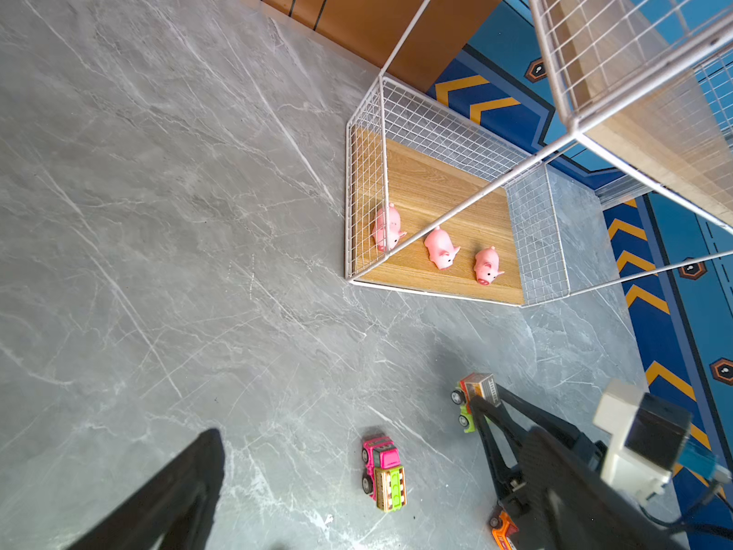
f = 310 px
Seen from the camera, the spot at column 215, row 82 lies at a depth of 0.322 m.
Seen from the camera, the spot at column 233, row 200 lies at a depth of 0.300 m.
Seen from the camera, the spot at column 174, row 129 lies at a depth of 0.290 m.
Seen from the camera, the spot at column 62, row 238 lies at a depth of 0.232 m.
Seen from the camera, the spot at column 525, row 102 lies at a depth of 0.549 m.
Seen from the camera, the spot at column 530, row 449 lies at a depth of 0.092 m.
